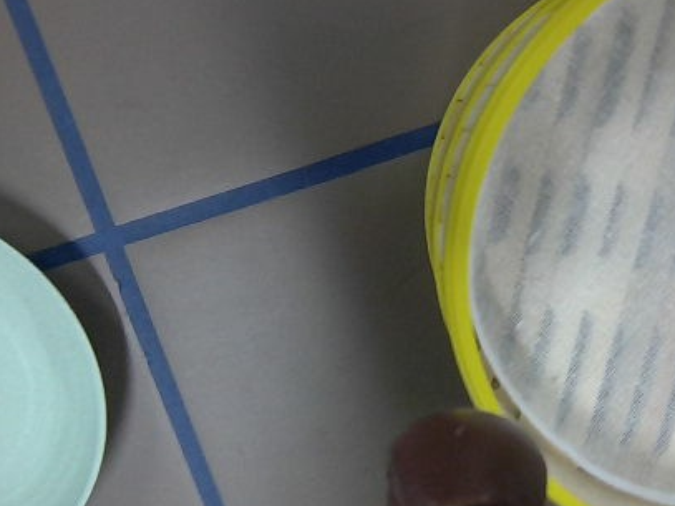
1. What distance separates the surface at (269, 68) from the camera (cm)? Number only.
35.8
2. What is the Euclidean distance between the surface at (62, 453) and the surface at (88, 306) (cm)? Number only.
7.7
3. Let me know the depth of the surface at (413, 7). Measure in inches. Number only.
13.7
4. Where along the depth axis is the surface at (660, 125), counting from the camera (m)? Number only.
0.269
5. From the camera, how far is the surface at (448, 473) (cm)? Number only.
12.5
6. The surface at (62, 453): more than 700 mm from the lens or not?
No.
